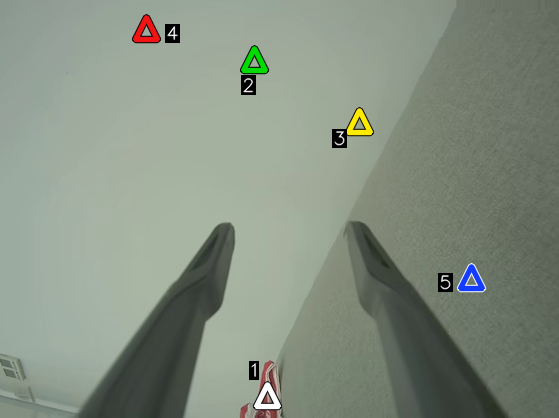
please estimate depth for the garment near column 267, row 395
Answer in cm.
Roughly 54.3 cm.

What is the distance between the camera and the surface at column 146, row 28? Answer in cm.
Roughly 47.9 cm.

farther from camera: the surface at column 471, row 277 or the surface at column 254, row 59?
The surface at column 254, row 59.

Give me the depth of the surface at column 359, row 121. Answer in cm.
Roughly 54.8 cm.

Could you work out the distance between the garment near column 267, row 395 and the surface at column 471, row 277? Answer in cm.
Roughly 49.1 cm.

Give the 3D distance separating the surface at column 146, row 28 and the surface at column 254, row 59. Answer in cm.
Roughly 19.0 cm.

